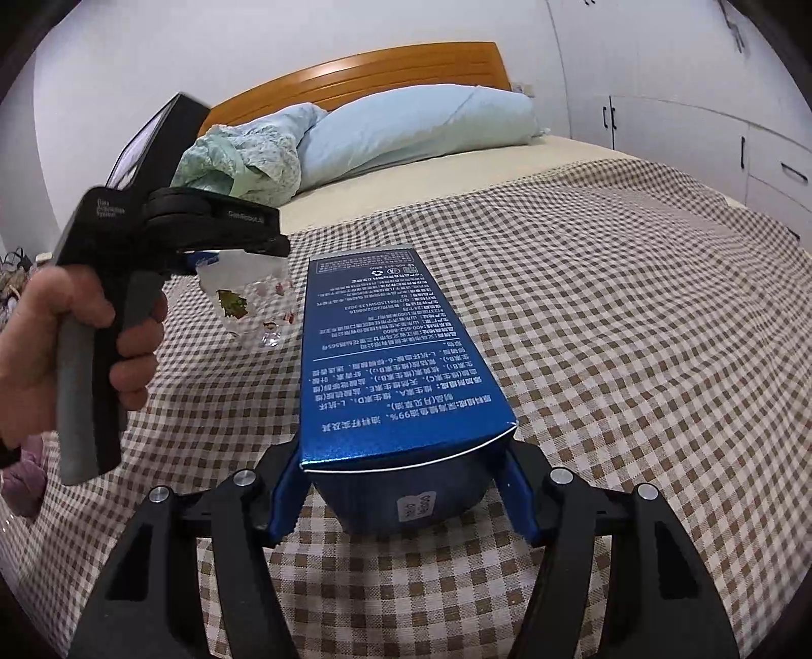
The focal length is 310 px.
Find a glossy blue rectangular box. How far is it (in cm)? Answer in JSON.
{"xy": [407, 419], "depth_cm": 8.7}
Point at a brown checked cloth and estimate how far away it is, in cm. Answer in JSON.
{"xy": [638, 317], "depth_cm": 17.5}
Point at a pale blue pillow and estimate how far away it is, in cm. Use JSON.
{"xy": [407, 124], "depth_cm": 80.6}
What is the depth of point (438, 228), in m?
0.354
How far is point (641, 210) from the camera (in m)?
0.316
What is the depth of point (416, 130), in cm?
81.2
